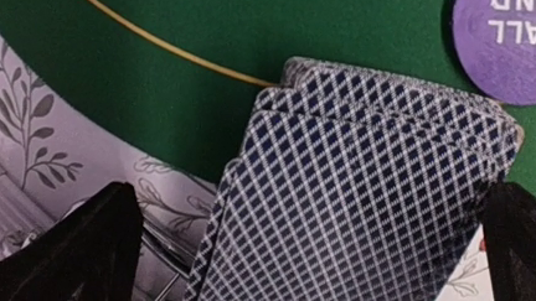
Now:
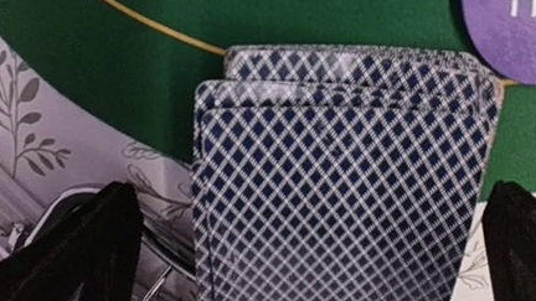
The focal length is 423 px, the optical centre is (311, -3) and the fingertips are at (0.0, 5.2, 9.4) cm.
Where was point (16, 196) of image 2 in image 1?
[26, 207]
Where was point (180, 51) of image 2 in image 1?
[194, 73]
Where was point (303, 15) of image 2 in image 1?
[308, 41]
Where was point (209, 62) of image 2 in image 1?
[221, 83]
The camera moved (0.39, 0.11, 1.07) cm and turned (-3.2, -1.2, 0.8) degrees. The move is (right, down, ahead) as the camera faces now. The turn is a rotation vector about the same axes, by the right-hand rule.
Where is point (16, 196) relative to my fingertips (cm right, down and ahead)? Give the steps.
Same point in image 1: (26, 207)
Lens distortion: too large to triangulate
Depth ≈ 11.9 cm
Right of the camera ≈ -11.0 cm
Down from the camera ≈ 7.4 cm
From the fingertips = (right, down, depth) - fingertips = (-11.0, 7.4, 11.9) - (0.0, 5.2, 9.4) = (-11.0, 2.2, 2.5) cm
Is that point where the fingertips would close? no
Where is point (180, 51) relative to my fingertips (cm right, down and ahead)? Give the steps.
Same point in image 1: (194, 73)
Lens distortion: small
Without the rotation = (194, 73) rotated by (3.2, 1.2, -0.8) degrees = (205, 50)
Disparity in x = 205 - 180 = 25 px
Pixels from centre = 205 - 311 = -106 px
Depth = (focal length * move right - pixels from centre * move ahead) / disparity = (423 * 0.39 - (-106) * 1.07) / 25 = (164.97 - (-113.42)) / 25 = 278.39 / 25 = 11.1 cm
Right of the camera ≈ -3.6 cm
Down from the camera ≈ 1.5 cm
From the fingertips = (right, down, depth) - fingertips = (-3.6, 1.5, 11.1) - (0.0, 5.2, 9.4) = (-3.6, -3.7, 1.7) cm
Is that point where the fingertips would close? no
